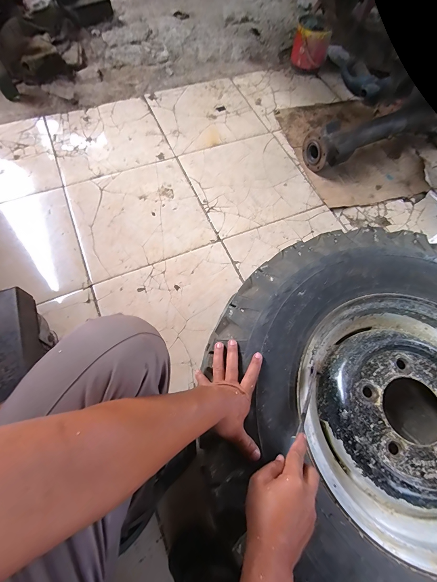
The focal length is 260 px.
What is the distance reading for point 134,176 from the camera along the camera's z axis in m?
0.902

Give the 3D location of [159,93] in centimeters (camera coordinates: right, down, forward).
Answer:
(-25.0, -84.3, 109.9)

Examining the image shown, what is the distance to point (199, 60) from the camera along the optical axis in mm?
1213

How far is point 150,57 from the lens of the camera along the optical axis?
122.1 centimetres

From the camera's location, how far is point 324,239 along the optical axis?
23.12 inches

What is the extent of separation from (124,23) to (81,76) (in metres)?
0.582

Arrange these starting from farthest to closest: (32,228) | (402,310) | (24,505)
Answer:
(32,228)
(402,310)
(24,505)

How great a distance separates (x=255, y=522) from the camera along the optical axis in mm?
296

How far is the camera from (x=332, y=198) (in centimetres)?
89.6

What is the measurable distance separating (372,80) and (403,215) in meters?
0.654

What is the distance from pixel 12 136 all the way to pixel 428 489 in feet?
4.956

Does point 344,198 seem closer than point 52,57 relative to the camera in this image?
Yes

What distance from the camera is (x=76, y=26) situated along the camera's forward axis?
119.5 cm

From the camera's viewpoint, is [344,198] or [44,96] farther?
[44,96]

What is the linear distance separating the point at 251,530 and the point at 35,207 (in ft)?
3.194

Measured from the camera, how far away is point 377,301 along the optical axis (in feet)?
1.814

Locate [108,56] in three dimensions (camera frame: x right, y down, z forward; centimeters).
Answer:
(-51.6, -110.0, 121.0)

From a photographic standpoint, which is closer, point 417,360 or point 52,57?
point 417,360

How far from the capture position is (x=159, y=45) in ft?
4.231

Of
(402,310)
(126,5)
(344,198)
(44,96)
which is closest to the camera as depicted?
(402,310)

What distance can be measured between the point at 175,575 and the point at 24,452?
0.483 m

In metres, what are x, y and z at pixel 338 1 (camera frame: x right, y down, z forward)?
(0.279, -0.673, 0.600)

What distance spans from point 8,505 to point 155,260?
65.6 centimetres
